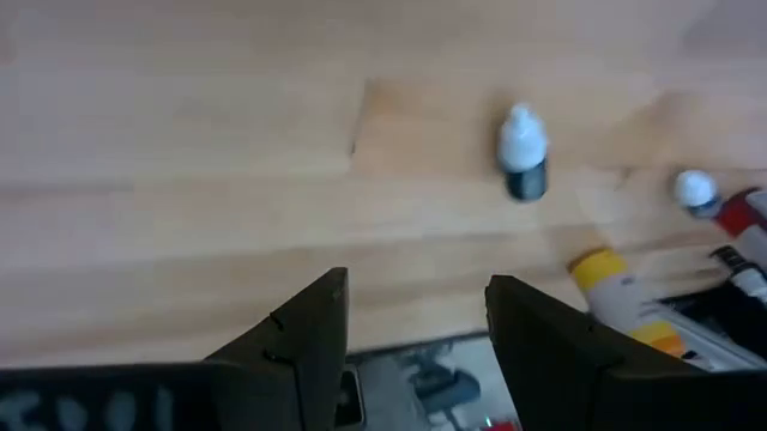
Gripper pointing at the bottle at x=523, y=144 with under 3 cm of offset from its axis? no
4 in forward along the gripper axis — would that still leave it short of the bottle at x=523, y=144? no
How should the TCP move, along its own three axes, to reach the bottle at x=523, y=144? right 4.3 cm, up 3.1 cm, forward 5.5 cm
